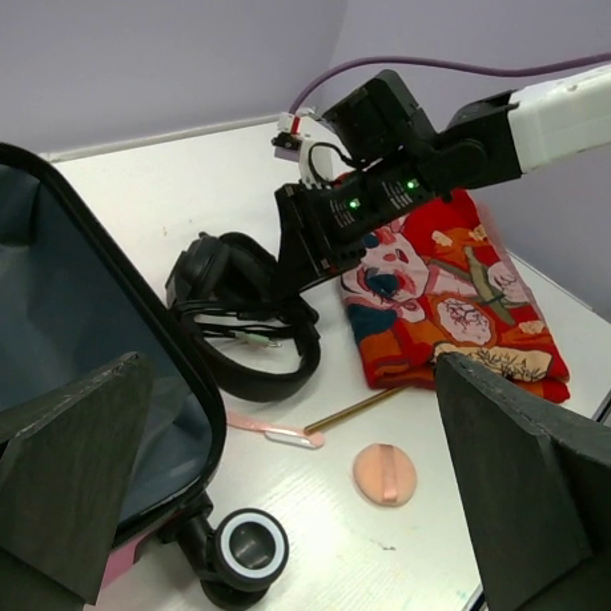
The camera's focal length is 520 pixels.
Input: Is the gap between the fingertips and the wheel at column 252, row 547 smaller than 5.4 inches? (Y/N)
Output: N
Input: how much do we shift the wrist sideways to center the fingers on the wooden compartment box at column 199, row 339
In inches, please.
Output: I don't see any wooden compartment box in this image.
